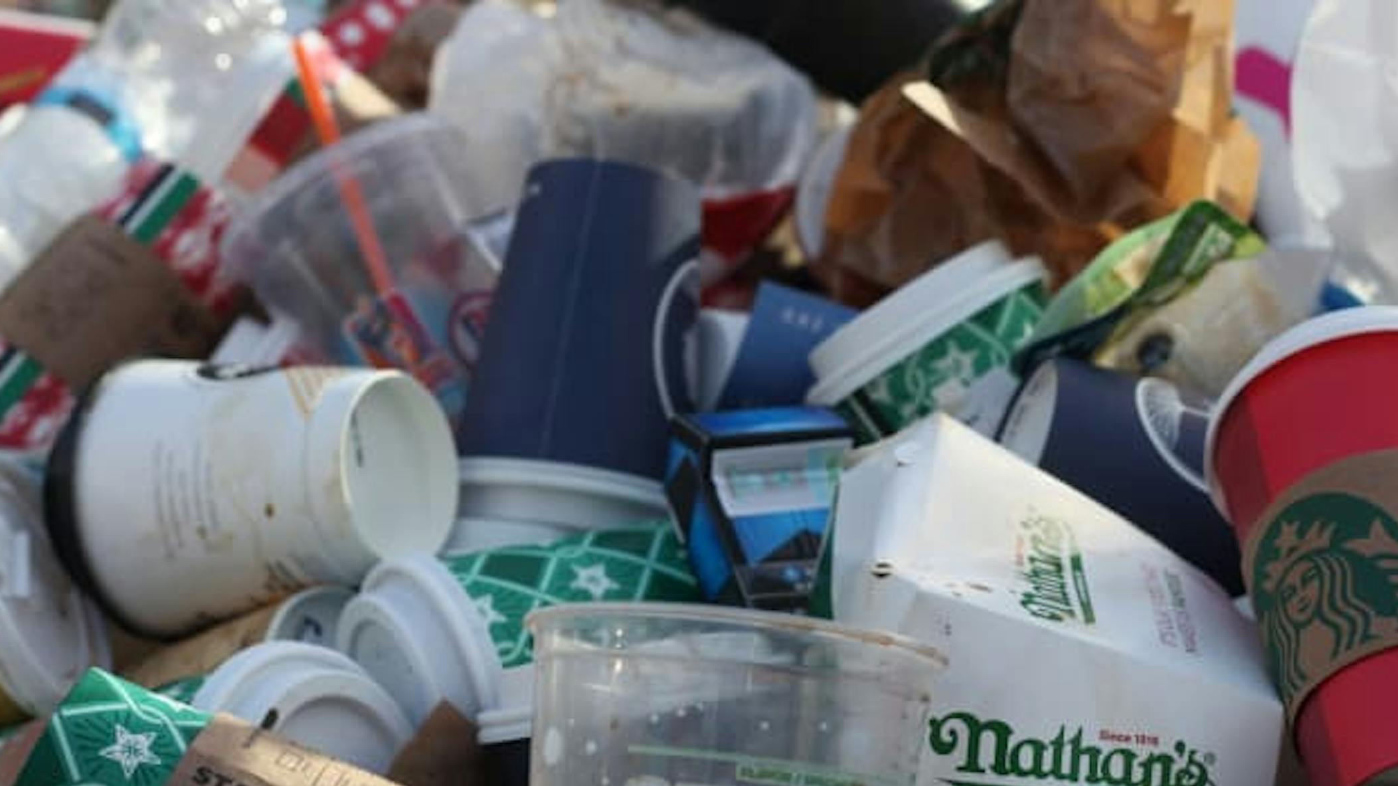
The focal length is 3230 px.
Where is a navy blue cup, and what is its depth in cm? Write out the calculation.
Position in the image: (590, 320)
Edges: (554, 460), (630, 167)
Span in pixels = √((630 − 554)² + (460 − 167)²) = 303 px
Real span ≈ 10.3 cm
Distance from the camera = focal length × real span ÷ span in pixels = 3230 × 10.3 ÷ 303 = 109.8 cm
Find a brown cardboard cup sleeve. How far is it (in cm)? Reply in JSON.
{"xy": [1393, 564], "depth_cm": 85.7}
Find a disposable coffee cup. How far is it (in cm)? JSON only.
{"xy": [1379, 580], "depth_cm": 85.6}
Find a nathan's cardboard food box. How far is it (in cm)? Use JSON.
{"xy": [1048, 636], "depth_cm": 84.8}
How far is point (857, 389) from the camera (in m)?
1.09
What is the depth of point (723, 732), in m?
0.78
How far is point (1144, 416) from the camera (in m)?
1.02
